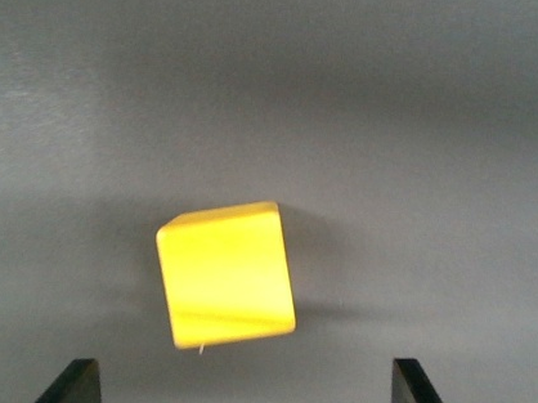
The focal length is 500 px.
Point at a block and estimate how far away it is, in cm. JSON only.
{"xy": [227, 277], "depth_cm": 20.0}
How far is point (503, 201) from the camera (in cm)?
25.0
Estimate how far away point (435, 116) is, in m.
0.246
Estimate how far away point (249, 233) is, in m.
0.199
